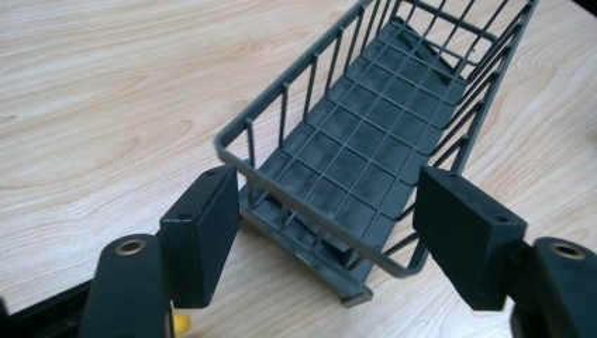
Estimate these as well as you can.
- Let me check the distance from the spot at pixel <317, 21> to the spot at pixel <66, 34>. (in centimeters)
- 24.0 centimeters
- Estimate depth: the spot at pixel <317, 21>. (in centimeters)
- 32.6 centimeters
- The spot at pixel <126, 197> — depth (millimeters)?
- 212 millimeters
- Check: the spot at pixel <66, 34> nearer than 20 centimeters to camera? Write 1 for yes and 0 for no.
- 0
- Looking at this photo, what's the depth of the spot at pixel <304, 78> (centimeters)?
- 28.5 centimeters
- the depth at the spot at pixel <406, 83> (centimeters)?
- 24.4 centimeters
